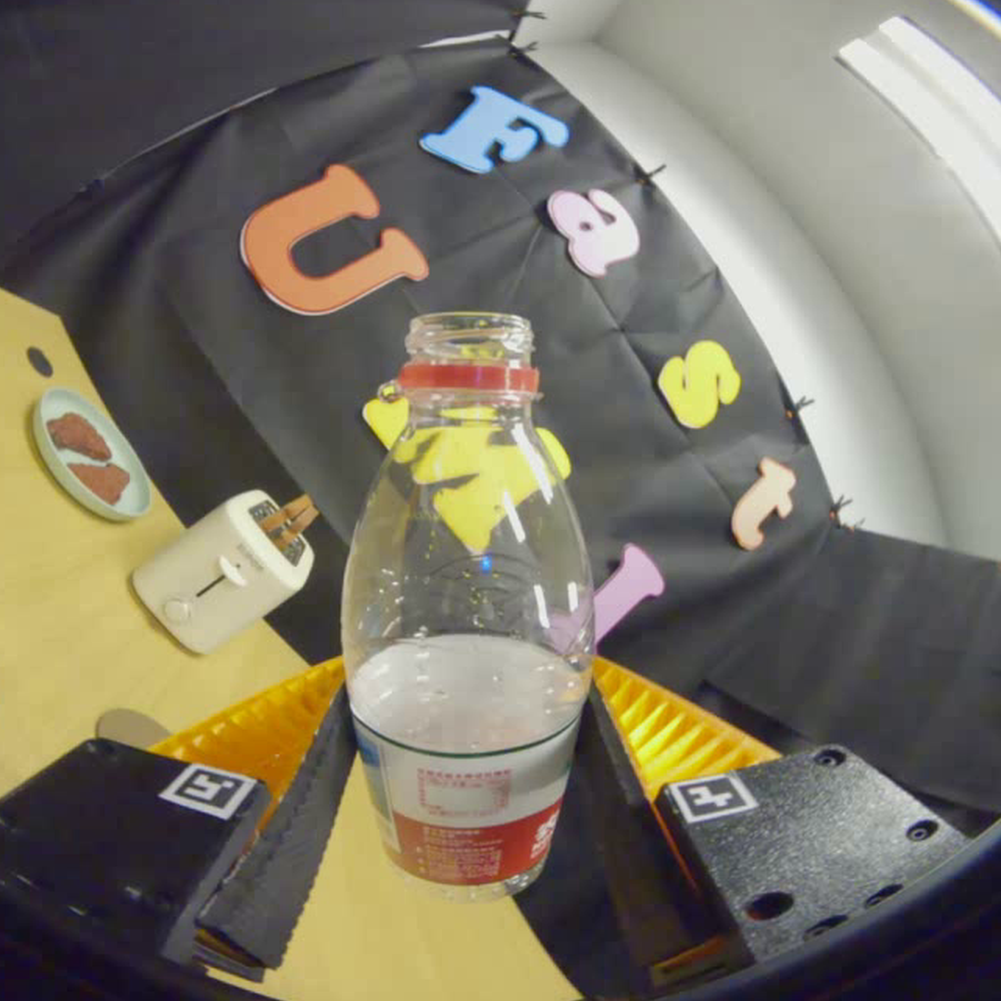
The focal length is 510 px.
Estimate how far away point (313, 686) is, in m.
0.114
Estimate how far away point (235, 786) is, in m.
0.061
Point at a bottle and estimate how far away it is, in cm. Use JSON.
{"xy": [464, 572], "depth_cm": 9.6}
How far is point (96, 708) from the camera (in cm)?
26.4
